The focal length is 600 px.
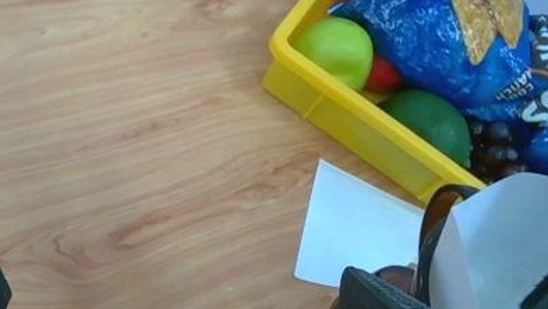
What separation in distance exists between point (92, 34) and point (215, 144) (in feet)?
0.47

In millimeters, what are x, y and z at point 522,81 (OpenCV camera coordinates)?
(201, -59, 547)

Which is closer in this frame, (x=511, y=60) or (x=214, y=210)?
(x=214, y=210)

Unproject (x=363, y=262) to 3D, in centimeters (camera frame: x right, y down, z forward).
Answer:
(7.1, 9.0, 50.9)

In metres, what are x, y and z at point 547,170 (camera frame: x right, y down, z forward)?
(0.241, 0.016, 0.590)

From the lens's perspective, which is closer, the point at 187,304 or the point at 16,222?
the point at 16,222

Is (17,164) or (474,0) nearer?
(17,164)

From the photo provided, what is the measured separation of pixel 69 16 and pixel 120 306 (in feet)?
0.85

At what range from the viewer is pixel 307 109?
1.798 feet

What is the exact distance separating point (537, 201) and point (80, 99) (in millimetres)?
342

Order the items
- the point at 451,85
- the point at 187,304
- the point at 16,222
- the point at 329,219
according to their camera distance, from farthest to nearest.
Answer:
the point at 451,85 > the point at 329,219 > the point at 187,304 > the point at 16,222

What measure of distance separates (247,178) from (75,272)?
166 millimetres

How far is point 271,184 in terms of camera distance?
0.51 metres

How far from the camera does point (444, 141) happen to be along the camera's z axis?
53.2cm

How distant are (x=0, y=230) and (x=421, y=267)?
28.2 centimetres

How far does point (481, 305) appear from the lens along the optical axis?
8.75 inches

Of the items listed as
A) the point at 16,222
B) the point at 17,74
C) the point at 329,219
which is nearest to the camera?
the point at 16,222

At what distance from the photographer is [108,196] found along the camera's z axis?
437mm

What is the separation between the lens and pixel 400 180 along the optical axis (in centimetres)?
55.8

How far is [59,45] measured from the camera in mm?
488

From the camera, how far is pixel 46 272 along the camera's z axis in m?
0.39

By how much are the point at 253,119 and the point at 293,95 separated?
0.134 ft

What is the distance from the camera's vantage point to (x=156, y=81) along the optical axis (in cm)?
51.2
